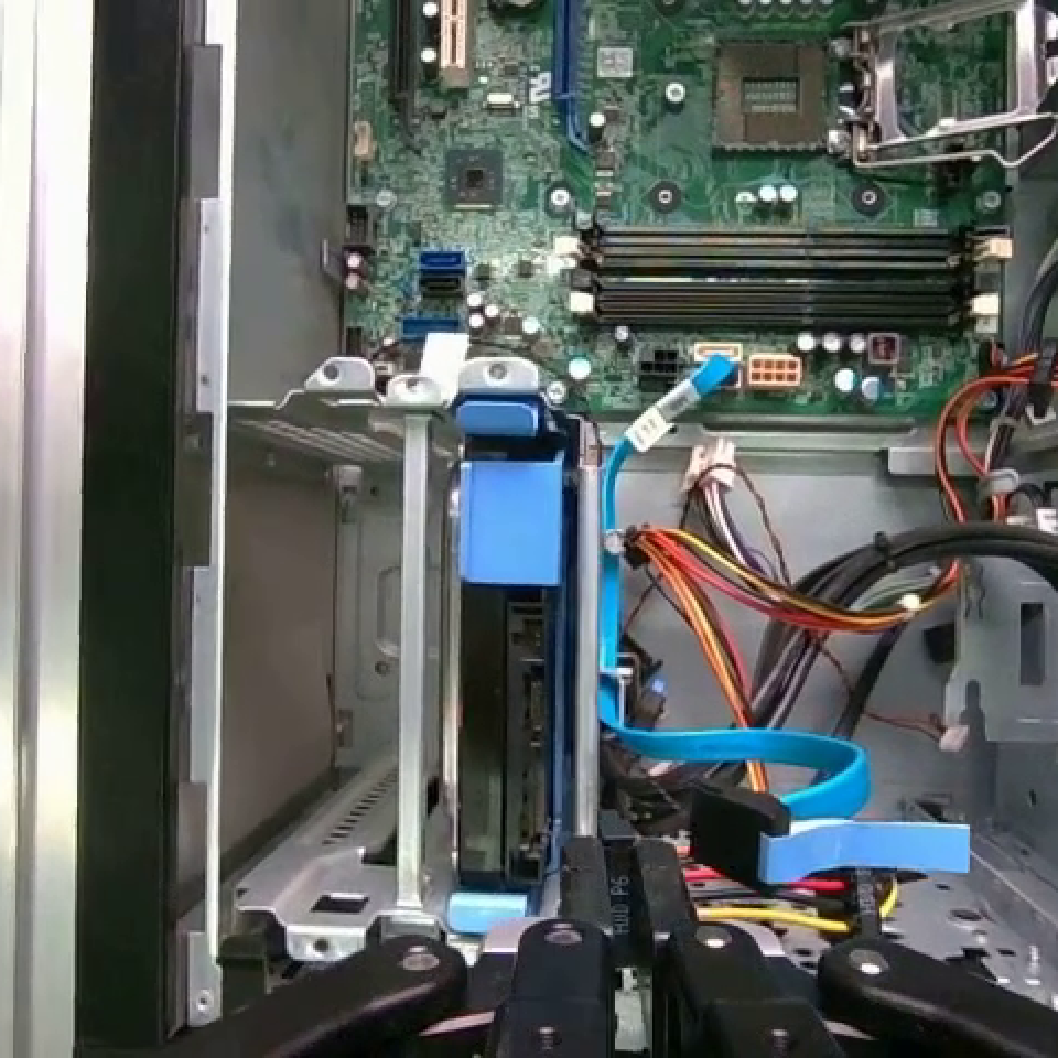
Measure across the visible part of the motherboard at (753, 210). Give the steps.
True size ≈ 24.2 cm
Edge pixels: (349, 210), (1001, 210)
Size in the image = 1001 − 349 = 652 px
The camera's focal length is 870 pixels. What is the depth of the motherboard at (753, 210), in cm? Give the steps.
Depth = focal length × true size ÷ size in the image = 870 × 24.2 ÷ 652 = 32.3 cm
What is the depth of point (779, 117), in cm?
32.2
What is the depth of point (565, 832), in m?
0.198
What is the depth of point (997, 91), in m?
0.318
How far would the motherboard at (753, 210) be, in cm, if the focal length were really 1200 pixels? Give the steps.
Depth = focal length × true size ÷ size in the image = 1200 × 24.2 ÷ 652 = 44.5 cm
